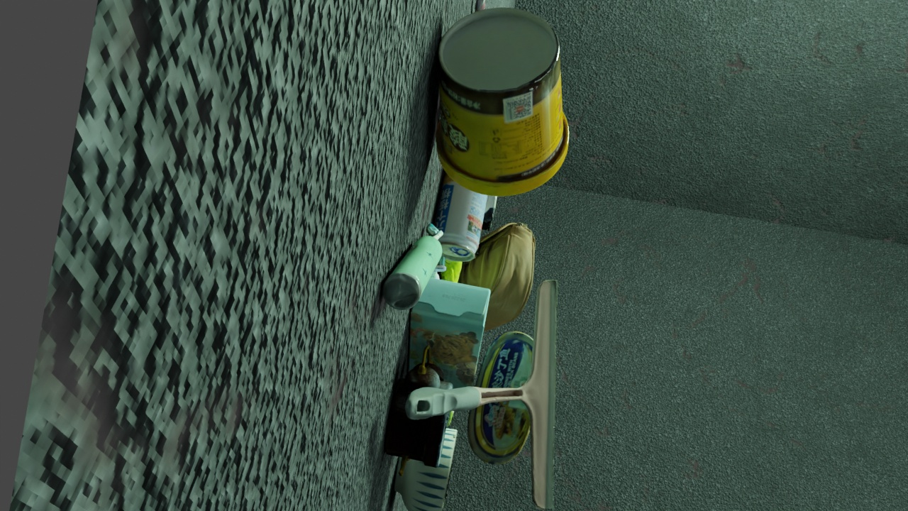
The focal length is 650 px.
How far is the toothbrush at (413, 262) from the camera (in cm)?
53.5
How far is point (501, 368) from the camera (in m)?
0.708
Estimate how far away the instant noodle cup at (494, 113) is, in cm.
54.1
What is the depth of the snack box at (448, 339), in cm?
70.7
